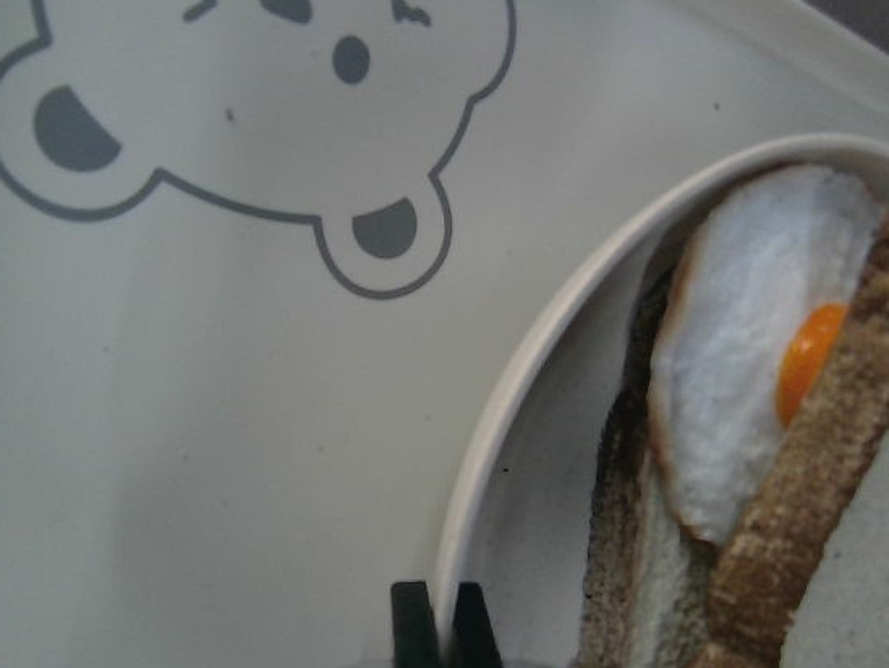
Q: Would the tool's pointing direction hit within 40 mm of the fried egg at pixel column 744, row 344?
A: no
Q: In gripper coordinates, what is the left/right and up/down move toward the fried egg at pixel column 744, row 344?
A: right: 69 mm, then up: 60 mm
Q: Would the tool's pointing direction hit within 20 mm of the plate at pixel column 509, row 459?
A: no
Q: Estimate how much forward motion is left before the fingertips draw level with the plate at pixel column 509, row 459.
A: roughly 17 mm
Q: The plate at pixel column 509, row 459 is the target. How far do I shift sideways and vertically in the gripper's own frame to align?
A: right: 18 mm, then up: 33 mm
